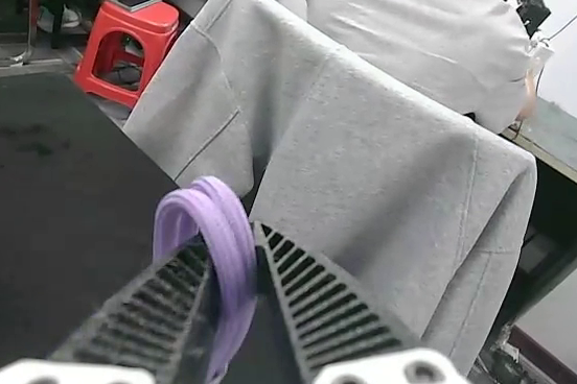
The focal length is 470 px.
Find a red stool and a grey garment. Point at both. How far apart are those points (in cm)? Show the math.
Red stool: pixel (151, 25), depth ≈ 170.1 cm
Grey garment: pixel (381, 178), depth ≈ 57.3 cm
Gap across the image ≈ 78.0 cm
Depth gap = 170.1 - 57.3 = 112.8 cm
Distance = √(gap across the image² + depth gap²) = √(78.0² + 112.8²) = 137.1 cm
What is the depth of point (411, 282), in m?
0.581
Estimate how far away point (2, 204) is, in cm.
46.9
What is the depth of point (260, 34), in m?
0.629
